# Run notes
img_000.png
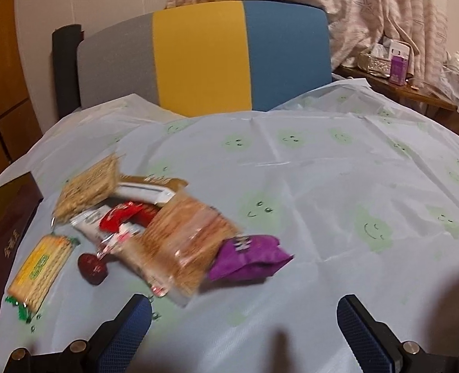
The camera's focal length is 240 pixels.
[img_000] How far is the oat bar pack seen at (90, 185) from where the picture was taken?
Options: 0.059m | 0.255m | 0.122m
0.255m
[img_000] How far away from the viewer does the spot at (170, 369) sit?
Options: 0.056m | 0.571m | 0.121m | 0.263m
0.121m
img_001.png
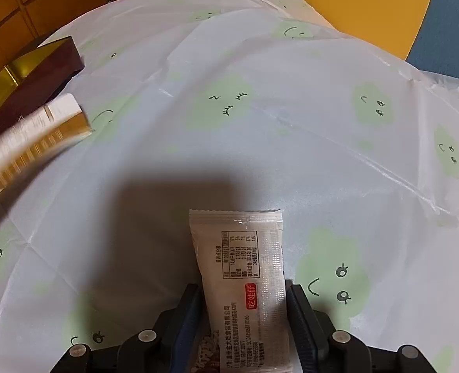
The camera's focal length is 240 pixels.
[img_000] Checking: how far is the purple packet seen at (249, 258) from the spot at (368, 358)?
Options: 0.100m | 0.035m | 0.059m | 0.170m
0.100m
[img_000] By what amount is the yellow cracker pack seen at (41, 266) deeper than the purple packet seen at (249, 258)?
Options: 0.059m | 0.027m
0.027m
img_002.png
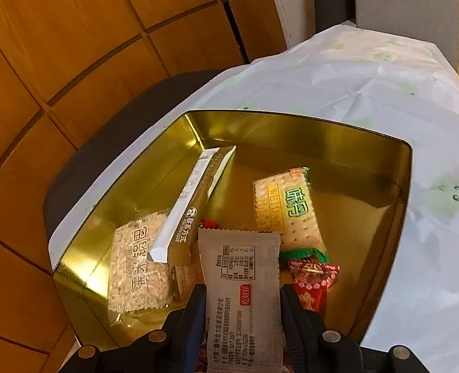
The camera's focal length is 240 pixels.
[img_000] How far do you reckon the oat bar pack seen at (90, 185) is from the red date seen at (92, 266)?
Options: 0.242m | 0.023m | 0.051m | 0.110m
0.110m
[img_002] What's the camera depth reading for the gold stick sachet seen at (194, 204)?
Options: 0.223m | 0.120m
0.223m
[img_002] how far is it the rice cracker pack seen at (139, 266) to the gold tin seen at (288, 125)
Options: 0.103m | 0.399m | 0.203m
0.203m
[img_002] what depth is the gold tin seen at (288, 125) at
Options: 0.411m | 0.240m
0.240m
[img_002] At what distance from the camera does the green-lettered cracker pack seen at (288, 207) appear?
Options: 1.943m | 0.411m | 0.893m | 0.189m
0.189m
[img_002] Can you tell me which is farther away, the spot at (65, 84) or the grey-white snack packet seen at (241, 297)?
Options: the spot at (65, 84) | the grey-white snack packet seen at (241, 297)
the spot at (65, 84)
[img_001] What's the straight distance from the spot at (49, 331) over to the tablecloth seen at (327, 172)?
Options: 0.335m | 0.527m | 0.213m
0.213m
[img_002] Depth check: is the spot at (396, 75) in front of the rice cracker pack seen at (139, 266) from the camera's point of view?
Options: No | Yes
No
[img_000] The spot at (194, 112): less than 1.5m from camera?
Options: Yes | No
Yes
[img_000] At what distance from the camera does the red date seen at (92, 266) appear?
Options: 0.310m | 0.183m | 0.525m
0.183m
